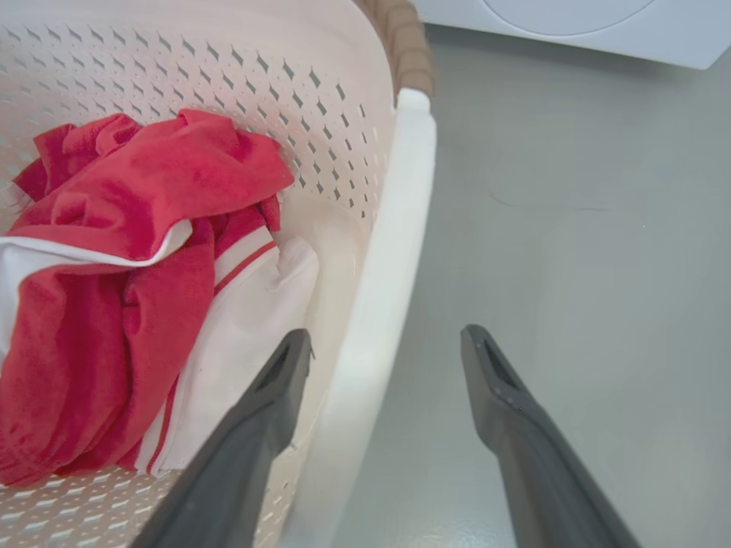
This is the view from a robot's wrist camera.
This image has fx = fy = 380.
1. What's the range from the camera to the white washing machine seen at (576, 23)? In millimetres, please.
188 mm
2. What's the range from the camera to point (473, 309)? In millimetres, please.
239 mm
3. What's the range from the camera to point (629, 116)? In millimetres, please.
249 mm
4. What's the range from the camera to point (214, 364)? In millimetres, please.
184 mm
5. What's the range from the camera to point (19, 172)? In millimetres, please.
234 mm
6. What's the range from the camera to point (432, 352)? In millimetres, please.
236 mm
